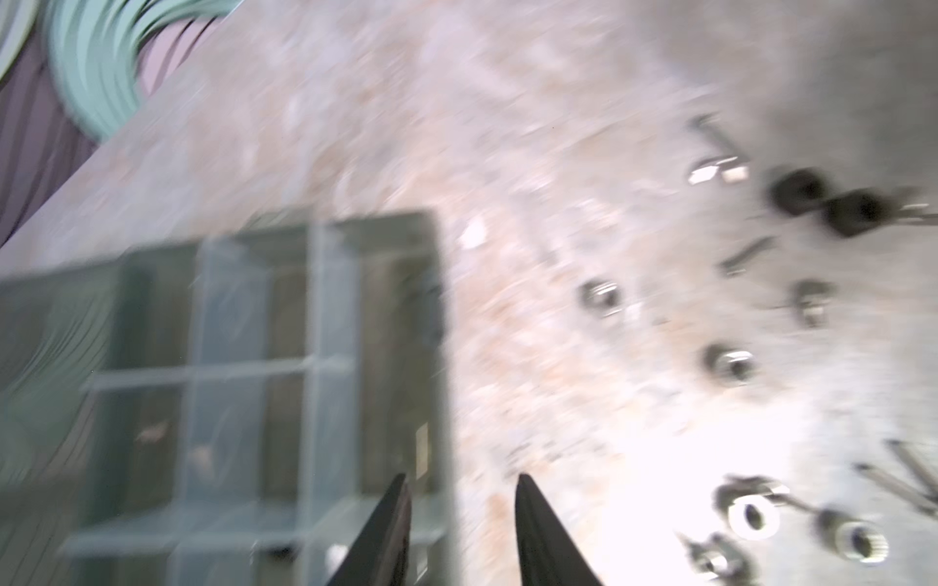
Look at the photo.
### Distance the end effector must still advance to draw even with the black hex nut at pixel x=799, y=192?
The remaining forward travel before the fingers are even with the black hex nut at pixel x=799, y=192 is 14.2cm.

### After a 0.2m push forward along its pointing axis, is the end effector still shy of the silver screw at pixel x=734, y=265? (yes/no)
no

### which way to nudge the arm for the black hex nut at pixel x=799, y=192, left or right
The side of the gripper that the black hex nut at pixel x=799, y=192 is on is the right.

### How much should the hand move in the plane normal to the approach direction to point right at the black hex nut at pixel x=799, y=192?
In the gripper's frame, pointing the fingers straight at the black hex nut at pixel x=799, y=192 calls for a shift of 20.4cm to the right and 5.1cm up.

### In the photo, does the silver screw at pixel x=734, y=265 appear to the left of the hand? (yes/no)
no

